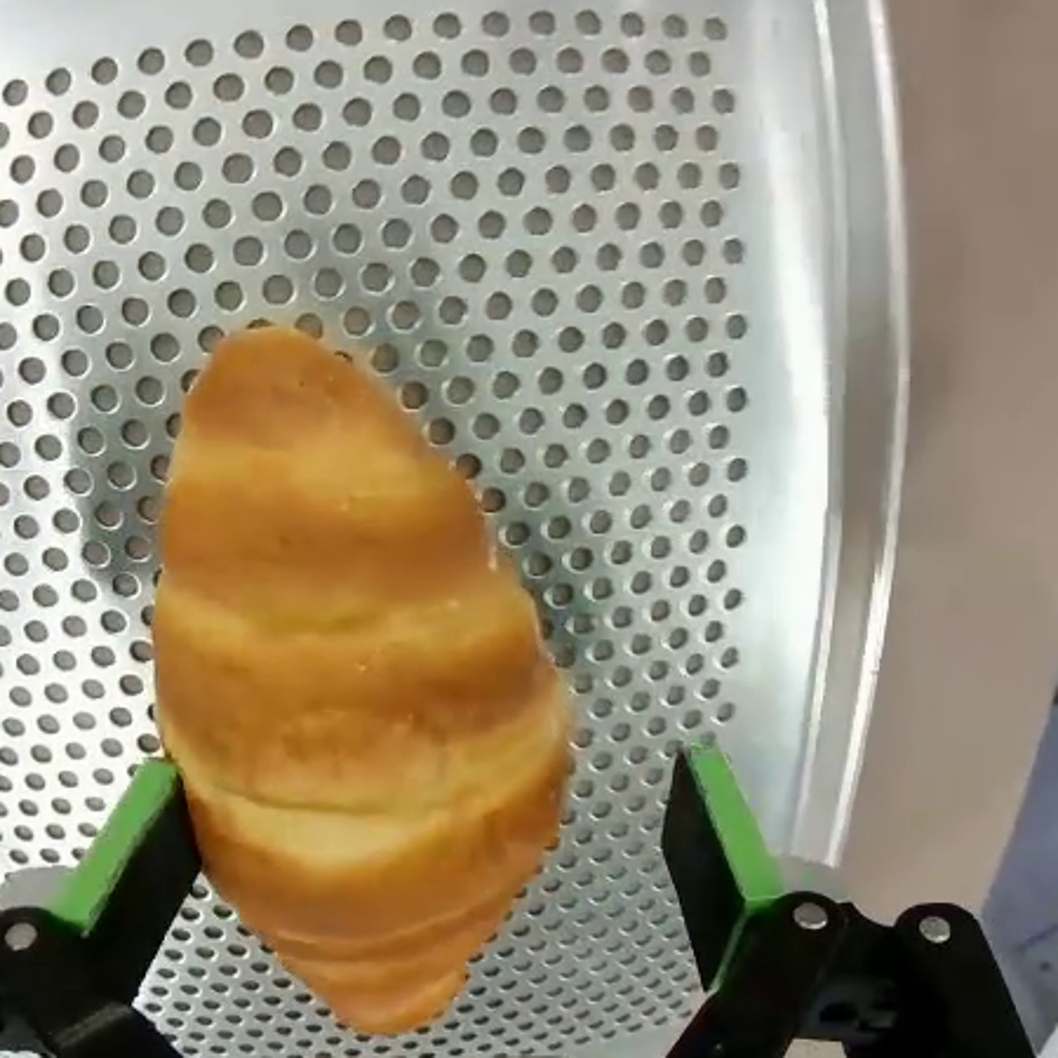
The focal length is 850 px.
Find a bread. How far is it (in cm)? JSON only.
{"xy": [363, 708], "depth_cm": 11.4}
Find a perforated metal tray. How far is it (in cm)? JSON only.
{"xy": [577, 189], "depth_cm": 13.5}
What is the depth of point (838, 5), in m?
0.12
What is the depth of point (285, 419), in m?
0.11
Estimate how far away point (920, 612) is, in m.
0.17
